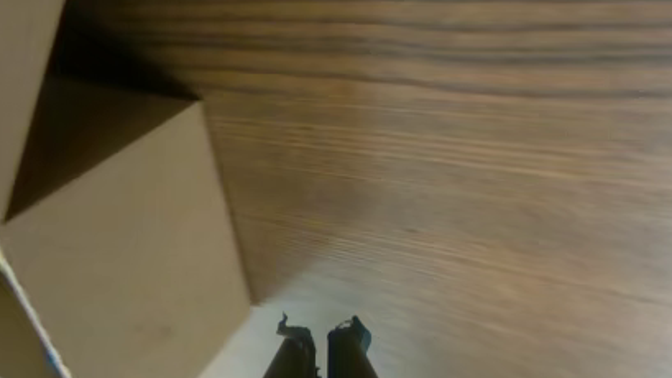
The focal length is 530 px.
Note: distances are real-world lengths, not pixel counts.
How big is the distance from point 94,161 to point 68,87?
8.2cm

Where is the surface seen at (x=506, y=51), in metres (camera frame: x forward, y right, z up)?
(0.156, 0.050, 0.041)

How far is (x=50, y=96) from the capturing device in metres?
0.246

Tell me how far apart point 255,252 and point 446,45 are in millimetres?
156

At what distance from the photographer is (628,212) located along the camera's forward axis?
0.166 metres

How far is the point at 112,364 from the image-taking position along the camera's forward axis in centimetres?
22.2

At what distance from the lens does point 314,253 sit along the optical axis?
0.829 ft

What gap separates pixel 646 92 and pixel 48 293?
0.656 feet

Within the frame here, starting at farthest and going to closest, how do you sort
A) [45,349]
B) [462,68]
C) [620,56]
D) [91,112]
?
[45,349] → [91,112] → [462,68] → [620,56]

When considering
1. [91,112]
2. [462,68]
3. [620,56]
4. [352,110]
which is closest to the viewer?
[620,56]

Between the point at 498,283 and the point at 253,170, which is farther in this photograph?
the point at 253,170

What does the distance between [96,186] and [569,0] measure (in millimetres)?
168

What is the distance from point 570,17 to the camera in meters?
0.142

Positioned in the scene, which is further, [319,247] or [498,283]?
[319,247]

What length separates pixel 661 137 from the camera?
0.487ft

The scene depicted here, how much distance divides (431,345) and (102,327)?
0.141m

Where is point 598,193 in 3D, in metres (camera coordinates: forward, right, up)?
(0.167, 0.081, -0.001)

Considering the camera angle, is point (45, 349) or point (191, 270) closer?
point (191, 270)

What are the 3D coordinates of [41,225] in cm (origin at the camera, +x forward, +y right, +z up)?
(17.8, -9.9, -1.2)

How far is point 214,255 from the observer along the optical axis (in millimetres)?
267

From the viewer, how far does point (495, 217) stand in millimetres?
191

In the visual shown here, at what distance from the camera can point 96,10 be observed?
0.234 metres

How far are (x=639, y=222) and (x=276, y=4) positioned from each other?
13.9 cm
